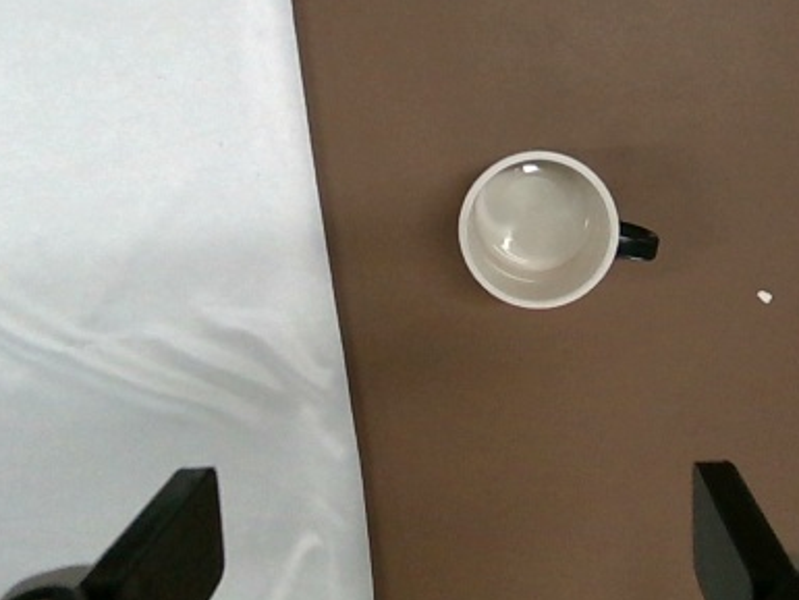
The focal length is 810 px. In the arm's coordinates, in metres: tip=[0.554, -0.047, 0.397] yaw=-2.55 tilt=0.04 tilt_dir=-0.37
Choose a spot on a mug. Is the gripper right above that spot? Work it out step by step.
Mug: at (544, 233)
Where the gripper would land: (503, 221)
Error right in the picture ≈ 0.029 m
Error up in the picture ≈ -0.010 m
Picture right, in the arm's axes = (cos(yaw), sin(yaw)) = (cos(-2.55), sin(-2.55)) = (-0.830, -0.558)
Picture up, in the arm's axes = (-sin(yaw), cos(yaw)) = (0.558, -0.830)
Move = error right × picture right + error up × picture up = 0.029 × (-0.830, -0.558) + (-0.010) × (0.558, -0.830) = (-0.030, -0.008) m
Target = tip + move = (0.554, -0.047) + (-0.030, -0.008) = (0.524, -0.055) m
Length of the move = √((-0.030)² + (-0.008)²) = 0.031 m
Lined up (within 0.02 m)? 0.031 ≥ 0.02, so no
